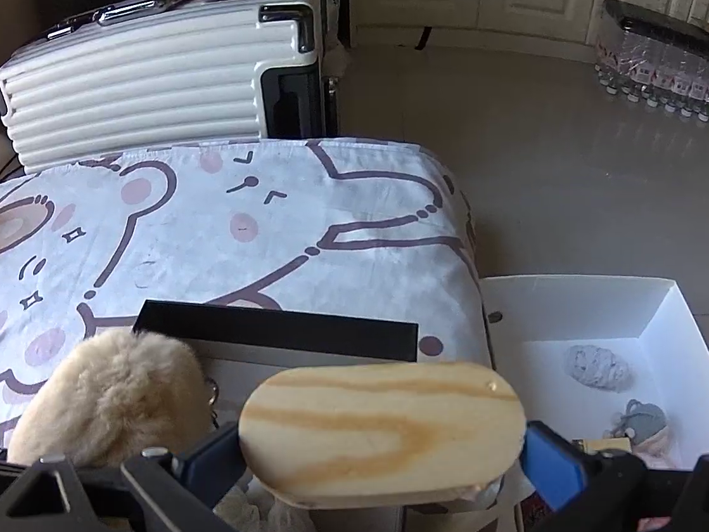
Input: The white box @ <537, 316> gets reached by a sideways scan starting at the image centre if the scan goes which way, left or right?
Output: right
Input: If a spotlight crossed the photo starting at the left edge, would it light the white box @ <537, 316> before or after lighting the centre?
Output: after
